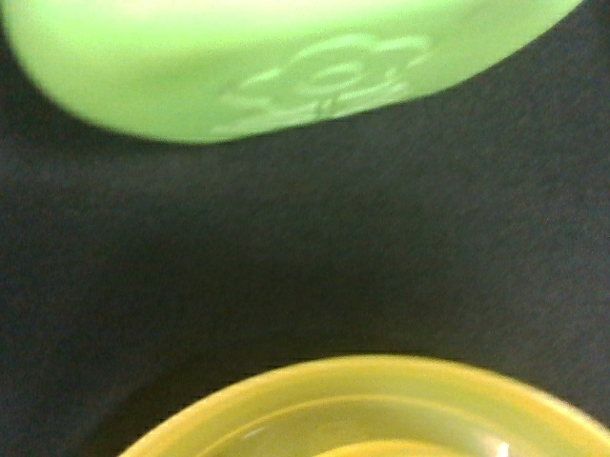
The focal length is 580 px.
**Question:** From where this photo was taken, how far away is pixel column 320, row 396, in millimetres? Number only.
**Answer:** 152

**Question:** Does pixel column 538, row 39 sit beyond the 300 mm mark from the camera? Write 1 for yes and 0 for no.
**Answer:** 0

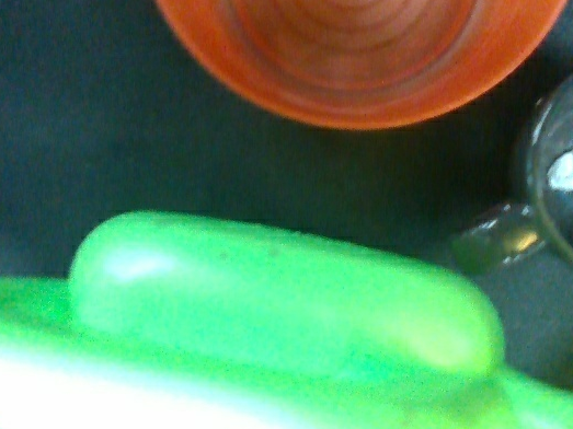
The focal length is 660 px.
**Question:** From where this photo was taken, how far away is pixel column 508, row 259, in millimetres? Number only.
**Answer:** 184

**Question:** Does pixel column 96, row 183 sit beyond the 90 mm mark from the camera? Write 1 for yes and 0 for no.
**Answer:** 1

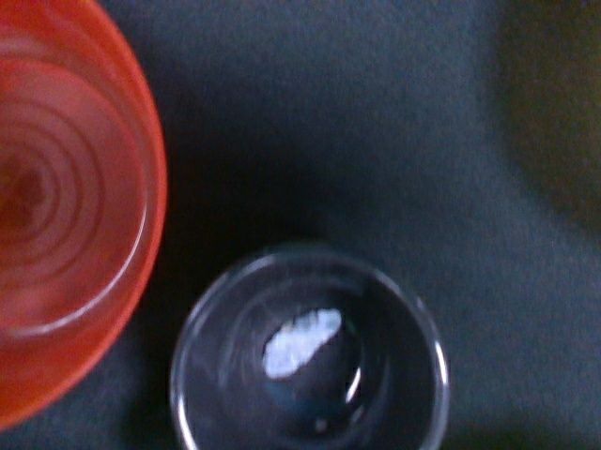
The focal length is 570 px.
**Question:** From where this photo was taken, how far away is pixel column 573, row 96, in millimetres? Number only.
**Answer:** 178

**Question:** Does pixel column 544, row 58 sit beyond the 300 mm mark from the camera? Write 1 for yes and 0 for no.
**Answer:** 0

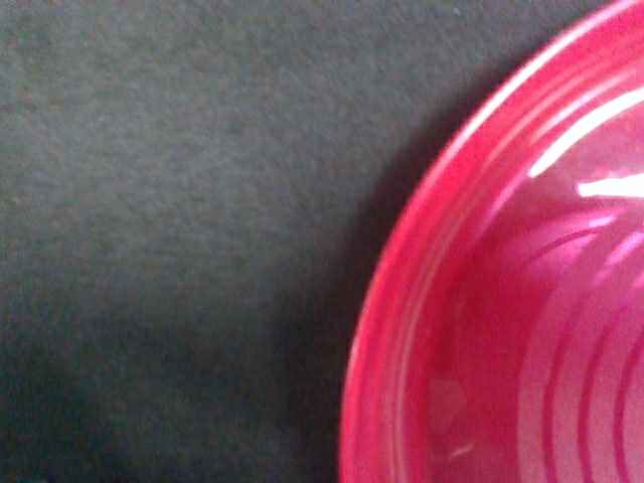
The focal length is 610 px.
**Question:** From where this photo was taken, how far away is pixel column 267, row 441, in millimetres? Number only.
**Answer:** 128

**Question:** Does pixel column 97, row 157 sit beyond the 200 mm mark from the camera? Write 1 for yes and 0 for no.
**Answer:** 0

